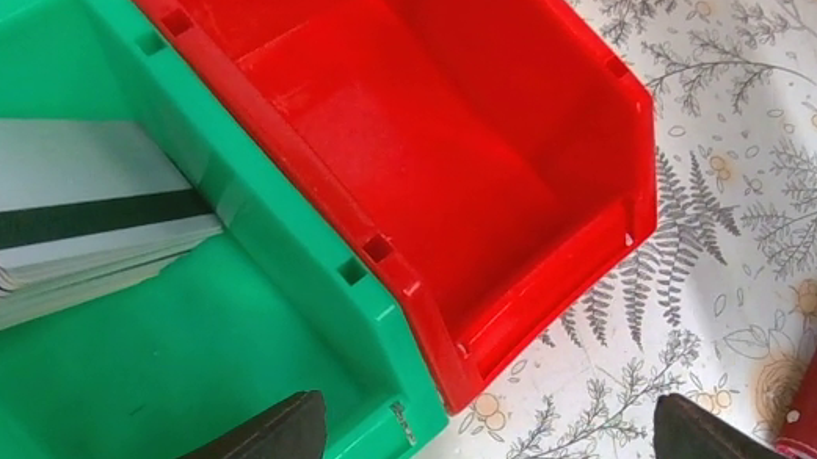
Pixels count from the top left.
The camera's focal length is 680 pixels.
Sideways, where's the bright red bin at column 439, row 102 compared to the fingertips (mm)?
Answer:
left by 25 millimetres
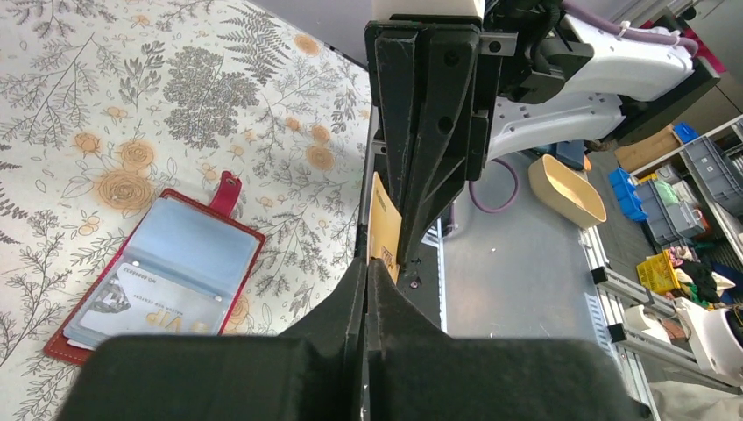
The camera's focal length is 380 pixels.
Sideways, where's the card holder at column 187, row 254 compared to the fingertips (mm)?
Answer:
left by 160 millimetres
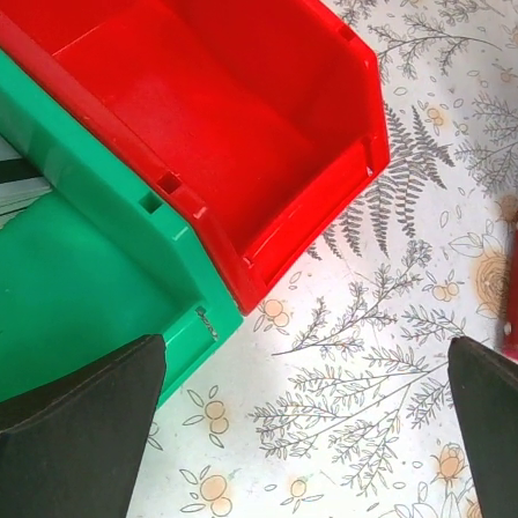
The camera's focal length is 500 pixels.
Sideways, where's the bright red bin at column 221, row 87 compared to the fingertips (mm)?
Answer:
left by 52 millimetres
